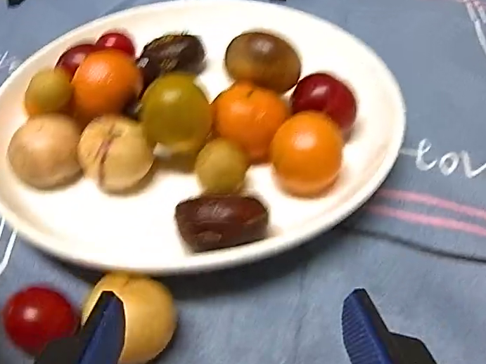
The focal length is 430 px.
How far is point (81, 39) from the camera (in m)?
0.310
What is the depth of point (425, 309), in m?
0.177
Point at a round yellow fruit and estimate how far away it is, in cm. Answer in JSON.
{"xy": [149, 306], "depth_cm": 15.7}
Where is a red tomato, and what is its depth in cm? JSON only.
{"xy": [39, 315], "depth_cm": 15.8}
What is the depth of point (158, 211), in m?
0.220
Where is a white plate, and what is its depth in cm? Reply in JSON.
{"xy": [86, 226], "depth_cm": 21.2}
